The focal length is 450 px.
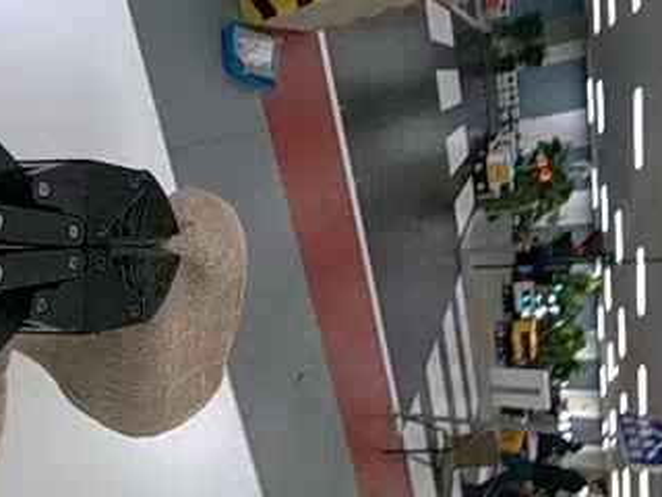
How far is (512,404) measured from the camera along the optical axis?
7.17 meters

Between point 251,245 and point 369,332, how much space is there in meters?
1.52

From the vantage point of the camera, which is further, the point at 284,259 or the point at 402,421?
the point at 402,421

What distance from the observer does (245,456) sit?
24.31 inches

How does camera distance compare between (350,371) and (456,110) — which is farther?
(456,110)

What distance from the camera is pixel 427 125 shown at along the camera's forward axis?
543.6cm

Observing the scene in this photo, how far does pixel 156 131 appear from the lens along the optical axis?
0.52 meters

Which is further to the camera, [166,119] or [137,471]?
[166,119]

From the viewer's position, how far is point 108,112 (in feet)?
1.53

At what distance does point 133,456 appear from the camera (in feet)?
1.51

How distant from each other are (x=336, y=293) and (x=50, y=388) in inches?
95.22

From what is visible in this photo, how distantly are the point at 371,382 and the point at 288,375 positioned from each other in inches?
45.25

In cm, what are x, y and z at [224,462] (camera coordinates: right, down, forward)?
(-13.9, 27.9, 58.1)

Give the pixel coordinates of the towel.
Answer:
[149, 384]

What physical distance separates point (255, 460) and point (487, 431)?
2125 mm

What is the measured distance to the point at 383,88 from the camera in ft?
13.01

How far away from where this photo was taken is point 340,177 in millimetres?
2985

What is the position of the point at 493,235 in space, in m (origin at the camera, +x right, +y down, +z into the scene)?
(3.354, -0.278, 9.260)
